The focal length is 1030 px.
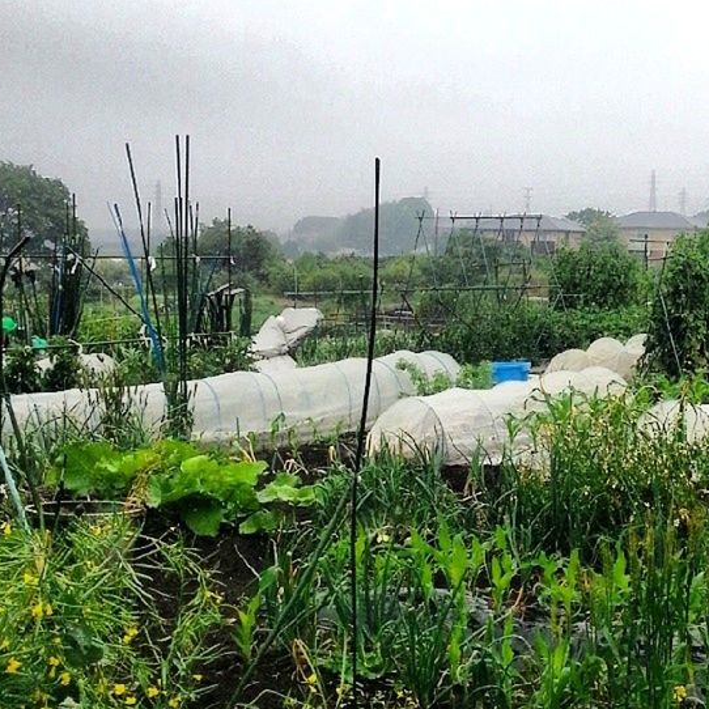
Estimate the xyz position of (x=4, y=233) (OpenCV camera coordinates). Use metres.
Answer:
(-3.48, -1.20, 10.28)

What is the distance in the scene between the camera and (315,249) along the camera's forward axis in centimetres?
1801

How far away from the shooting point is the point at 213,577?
279 cm

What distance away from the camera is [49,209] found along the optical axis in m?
11.6

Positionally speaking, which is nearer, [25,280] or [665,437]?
[665,437]

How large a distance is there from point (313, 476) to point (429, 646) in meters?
2.01

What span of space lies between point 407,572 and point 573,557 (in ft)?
1.26

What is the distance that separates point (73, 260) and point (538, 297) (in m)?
8.29

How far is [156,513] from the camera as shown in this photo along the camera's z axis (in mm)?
3091

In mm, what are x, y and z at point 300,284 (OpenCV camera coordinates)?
(-810, -1045, 15406)

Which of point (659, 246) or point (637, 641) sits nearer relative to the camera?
point (637, 641)

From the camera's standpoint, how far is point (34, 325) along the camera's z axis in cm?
787

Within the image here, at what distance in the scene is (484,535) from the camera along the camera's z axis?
312cm

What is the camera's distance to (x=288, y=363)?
7677 mm

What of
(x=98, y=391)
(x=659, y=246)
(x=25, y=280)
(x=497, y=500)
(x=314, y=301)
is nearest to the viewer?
(x=497, y=500)

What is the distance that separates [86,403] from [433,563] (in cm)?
237

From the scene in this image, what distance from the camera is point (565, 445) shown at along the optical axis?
3134mm

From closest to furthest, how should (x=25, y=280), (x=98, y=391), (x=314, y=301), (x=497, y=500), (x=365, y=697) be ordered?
1. (x=365, y=697)
2. (x=497, y=500)
3. (x=98, y=391)
4. (x=25, y=280)
5. (x=314, y=301)

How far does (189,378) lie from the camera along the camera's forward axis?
19.5 feet

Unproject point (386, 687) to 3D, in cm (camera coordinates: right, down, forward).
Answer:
(7, 70, 217)

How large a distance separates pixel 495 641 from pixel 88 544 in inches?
33.5

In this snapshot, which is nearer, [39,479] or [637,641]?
[637,641]

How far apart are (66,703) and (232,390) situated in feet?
12.0
